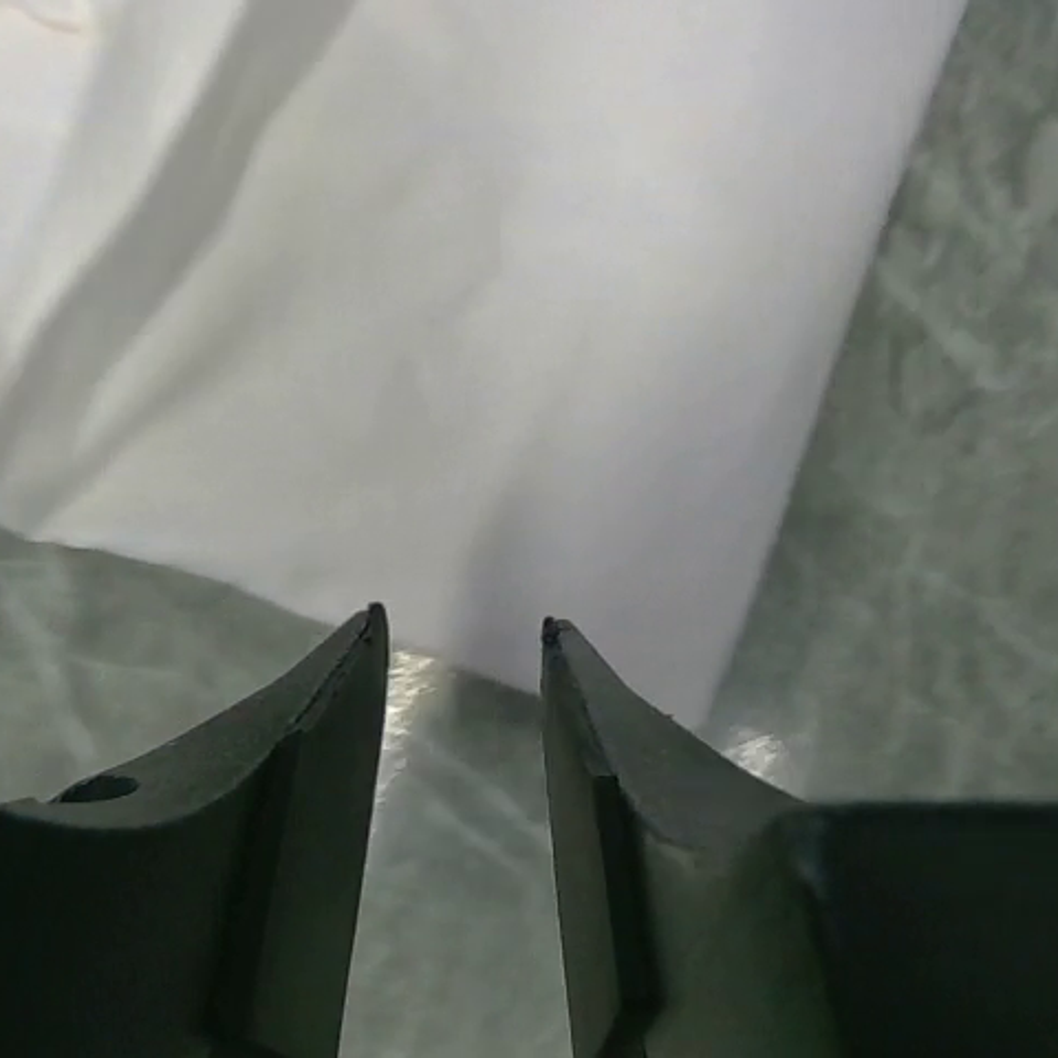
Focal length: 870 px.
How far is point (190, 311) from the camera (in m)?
0.248
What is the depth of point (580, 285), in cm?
24.3
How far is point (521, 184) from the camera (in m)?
0.245
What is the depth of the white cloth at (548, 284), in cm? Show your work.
Actual span ≈ 22.7 cm
Edges: (75, 139), (827, 370)
Span in pixels = √((827 − 75)² + (370 − 139)²) = 787 px
Depth = focal length × actual span ÷ span in pixels = 870 × 22.7 ÷ 787 = 25.1 cm
